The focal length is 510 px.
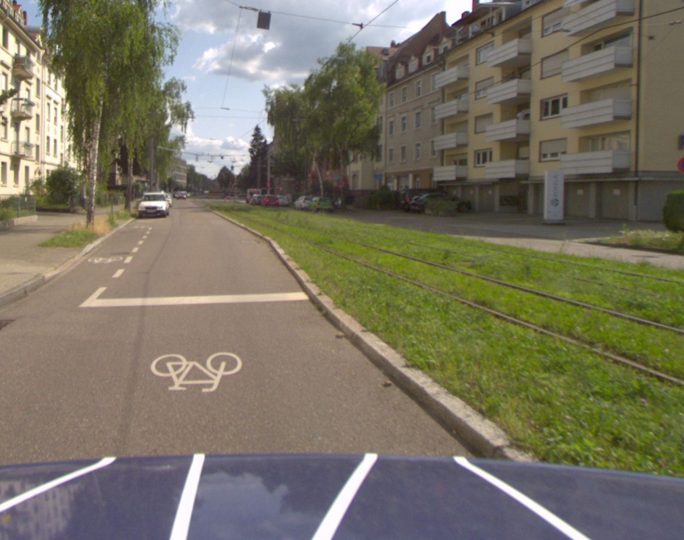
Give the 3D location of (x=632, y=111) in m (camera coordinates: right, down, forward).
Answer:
(14.91, -8.79, 31.95)

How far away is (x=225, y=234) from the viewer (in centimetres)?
1806

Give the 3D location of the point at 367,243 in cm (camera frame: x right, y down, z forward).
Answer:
(57, -83, 1621)

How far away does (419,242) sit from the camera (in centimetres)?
1723

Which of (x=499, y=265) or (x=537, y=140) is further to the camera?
(x=537, y=140)

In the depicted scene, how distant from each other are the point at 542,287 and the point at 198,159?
52316mm

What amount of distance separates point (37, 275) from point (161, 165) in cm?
6222

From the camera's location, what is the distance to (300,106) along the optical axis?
5068 cm

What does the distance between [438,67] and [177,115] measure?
1195 inches

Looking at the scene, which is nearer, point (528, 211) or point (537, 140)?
point (537, 140)

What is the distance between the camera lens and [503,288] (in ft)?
32.1

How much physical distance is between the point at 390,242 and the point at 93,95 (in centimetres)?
1057

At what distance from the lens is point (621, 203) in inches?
1330

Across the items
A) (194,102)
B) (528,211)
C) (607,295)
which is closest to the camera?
(607,295)

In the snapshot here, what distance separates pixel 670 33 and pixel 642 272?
24881mm

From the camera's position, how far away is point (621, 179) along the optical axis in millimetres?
32380

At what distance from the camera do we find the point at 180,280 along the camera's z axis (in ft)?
29.9

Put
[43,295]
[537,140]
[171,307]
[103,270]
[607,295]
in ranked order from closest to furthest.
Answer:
[171,307] → [43,295] → [607,295] → [103,270] → [537,140]

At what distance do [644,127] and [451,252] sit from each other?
22.1m

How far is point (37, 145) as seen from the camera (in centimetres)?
3766

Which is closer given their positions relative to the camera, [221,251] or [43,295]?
[43,295]

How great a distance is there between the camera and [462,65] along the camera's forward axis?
45447 millimetres

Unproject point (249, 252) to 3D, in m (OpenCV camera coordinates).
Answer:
(-2.47, -0.43, 13.18)
